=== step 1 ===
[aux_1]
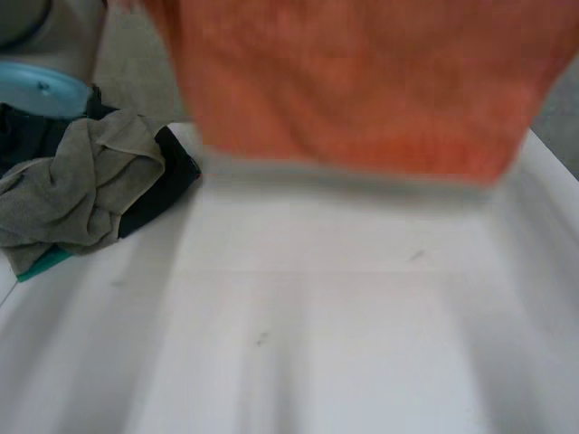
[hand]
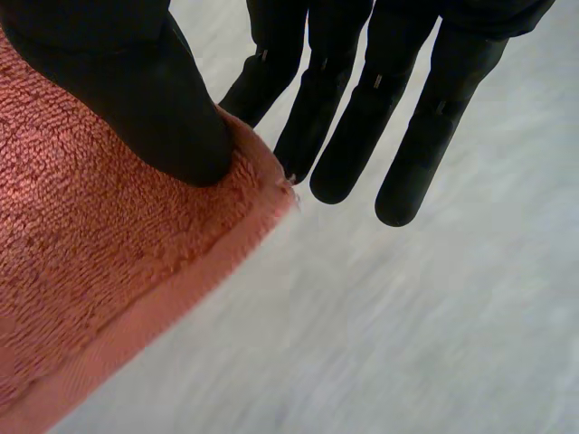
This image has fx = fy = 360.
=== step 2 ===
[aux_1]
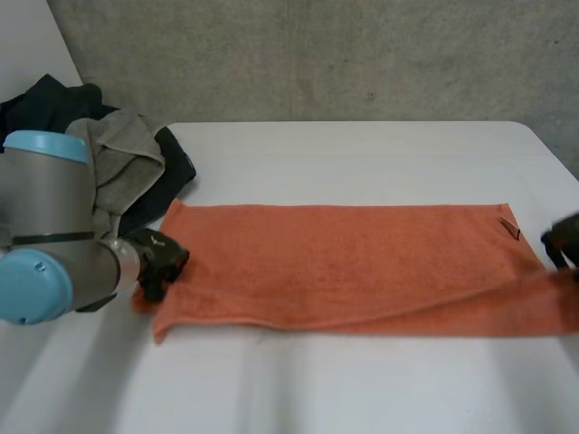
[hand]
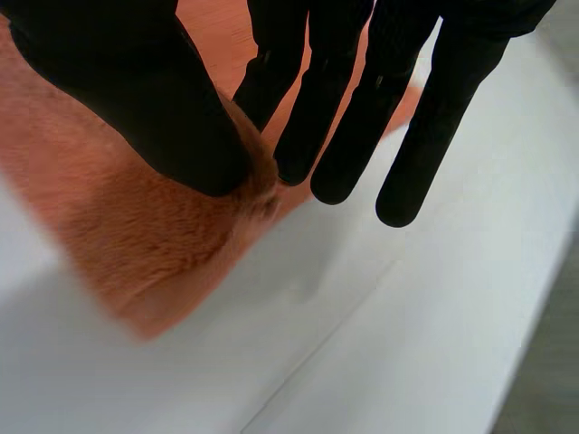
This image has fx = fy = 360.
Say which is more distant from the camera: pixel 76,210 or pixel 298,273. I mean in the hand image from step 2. pixel 298,273
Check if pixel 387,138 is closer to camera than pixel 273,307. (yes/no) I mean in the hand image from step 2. No.
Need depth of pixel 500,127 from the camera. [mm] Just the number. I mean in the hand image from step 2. 379
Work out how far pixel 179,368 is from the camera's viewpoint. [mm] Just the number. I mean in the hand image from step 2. 162
